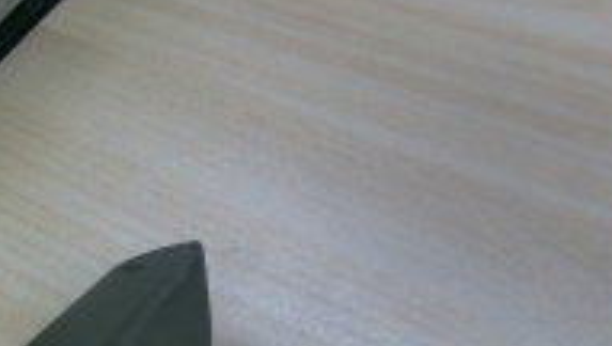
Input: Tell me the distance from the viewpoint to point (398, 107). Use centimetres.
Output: It's about 12.9 centimetres away.
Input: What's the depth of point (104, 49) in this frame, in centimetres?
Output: It's about 14.7 centimetres away.
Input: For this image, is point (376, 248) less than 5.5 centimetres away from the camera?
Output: no
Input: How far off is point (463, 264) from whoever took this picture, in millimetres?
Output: That's 110 millimetres.
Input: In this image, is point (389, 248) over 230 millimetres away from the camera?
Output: no
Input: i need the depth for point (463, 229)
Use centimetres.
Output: 11.3 centimetres or so.
